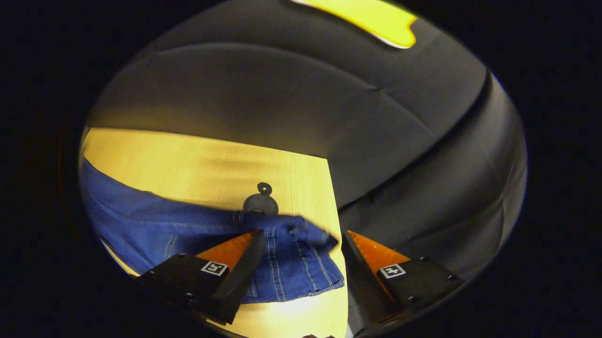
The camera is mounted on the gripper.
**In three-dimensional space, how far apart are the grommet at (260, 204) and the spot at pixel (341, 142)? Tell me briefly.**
That's roughly 23 centimeters.

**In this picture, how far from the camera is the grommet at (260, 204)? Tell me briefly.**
31 centimeters.

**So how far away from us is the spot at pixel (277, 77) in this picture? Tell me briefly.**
The spot at pixel (277, 77) sits about 18 centimeters away.

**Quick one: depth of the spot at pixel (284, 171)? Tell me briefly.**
It's about 39 centimeters away.

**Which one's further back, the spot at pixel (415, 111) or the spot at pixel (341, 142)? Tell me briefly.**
I think the spot at pixel (341, 142).

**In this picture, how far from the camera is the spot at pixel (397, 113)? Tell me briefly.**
That's 22 centimeters.

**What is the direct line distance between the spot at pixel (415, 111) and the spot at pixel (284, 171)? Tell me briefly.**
Around 35 centimeters.

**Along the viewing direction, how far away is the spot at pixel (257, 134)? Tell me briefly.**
Looks like 30 centimeters.

